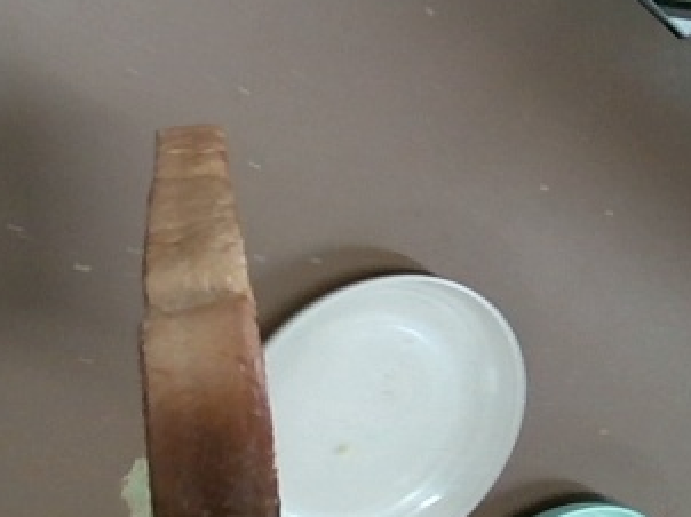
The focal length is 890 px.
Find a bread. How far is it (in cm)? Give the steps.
Location: (207, 410)
Endpoints: (143, 366), (259, 354)
Size in the image = sqrt((259 - 143)^2 + (366 - 354)^2) = 117 px
Actual size: about 1.9 cm
Depth = focal length * actual size / size in the image = 890 * 1.9 / 117 = 14.5 cm
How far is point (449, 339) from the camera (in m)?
0.543
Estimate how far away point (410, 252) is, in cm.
52.4
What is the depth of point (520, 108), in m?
0.521
